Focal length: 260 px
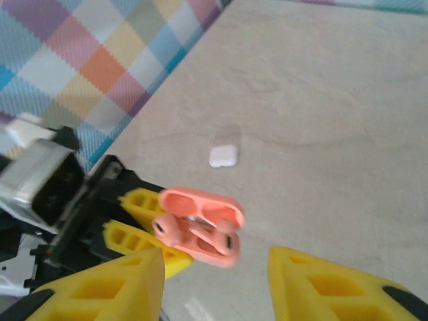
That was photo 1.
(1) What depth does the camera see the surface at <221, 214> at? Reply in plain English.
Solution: The estimated depth of the surface at <221, 214> from the camera is 17.2 cm.
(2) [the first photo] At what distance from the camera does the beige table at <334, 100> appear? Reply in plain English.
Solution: The beige table at <334, 100> lies at roughly 47.8 cm from the camera.
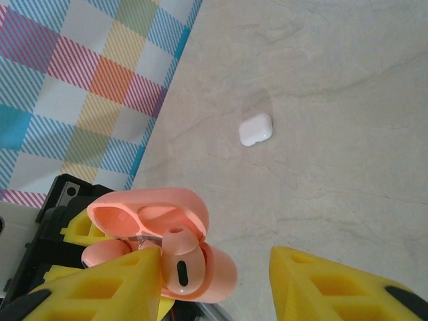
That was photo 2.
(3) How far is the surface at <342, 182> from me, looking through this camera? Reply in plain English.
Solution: Along the camera's viewing axis, the surface at <342, 182> is 32.9 cm out.
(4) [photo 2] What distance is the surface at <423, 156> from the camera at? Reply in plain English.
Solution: The photo places the surface at <423, 156> at a depth of 27.9 cm.
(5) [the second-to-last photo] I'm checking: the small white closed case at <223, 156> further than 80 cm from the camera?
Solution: No
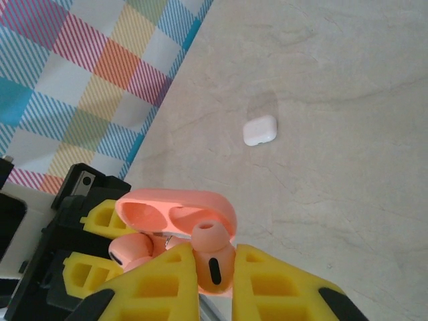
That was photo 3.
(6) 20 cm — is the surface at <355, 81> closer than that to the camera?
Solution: No
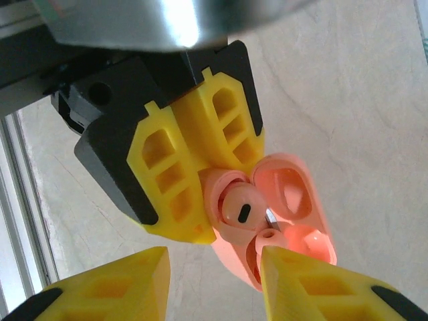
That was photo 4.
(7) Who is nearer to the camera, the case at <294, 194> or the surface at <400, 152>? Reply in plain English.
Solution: Between the case at <294, 194> and the surface at <400, 152>, the one more in the foreground is the case at <294, 194>.
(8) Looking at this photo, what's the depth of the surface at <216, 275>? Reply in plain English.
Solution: The z-distance from the camera to the surface at <216, 275> is 37.6 cm.
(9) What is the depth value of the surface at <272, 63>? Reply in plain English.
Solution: Measured from the camera, the surface at <272, 63> is 41.7 cm away.
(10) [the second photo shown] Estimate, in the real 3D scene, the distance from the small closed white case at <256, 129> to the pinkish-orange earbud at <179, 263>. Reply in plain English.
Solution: The 3D distance between the small closed white case at <256, 129> and the pinkish-orange earbud at <179, 263> comes to 34.8 cm.
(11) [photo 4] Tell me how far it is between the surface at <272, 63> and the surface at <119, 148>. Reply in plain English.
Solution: The surface at <272, 63> and the surface at <119, 148> are 39.3 cm apart.
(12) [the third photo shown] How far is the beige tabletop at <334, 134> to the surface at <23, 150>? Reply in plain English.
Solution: Straight-line distance, the beige tabletop at <334, 134> to the surface at <23, 150>: 61.2 cm.
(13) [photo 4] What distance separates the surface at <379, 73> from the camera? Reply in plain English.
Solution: The camera sees the surface at <379, 73> at a depth of 47.7 cm.
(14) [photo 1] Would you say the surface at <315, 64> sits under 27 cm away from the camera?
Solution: No
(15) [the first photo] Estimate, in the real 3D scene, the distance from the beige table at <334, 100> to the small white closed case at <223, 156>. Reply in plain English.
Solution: The actual distance between the beige table at <334, 100> and the small white closed case at <223, 156> is close to 22.7 cm.
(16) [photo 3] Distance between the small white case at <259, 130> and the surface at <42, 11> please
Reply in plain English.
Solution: distance from the small white case at <259, 130> to the surface at <42, 11> is roughly 47.1 cm
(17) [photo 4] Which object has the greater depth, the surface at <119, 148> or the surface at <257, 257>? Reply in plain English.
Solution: Of the pair the surface at <119, 148> and the surface at <257, 257>, the one farther out is the surface at <257, 257>.
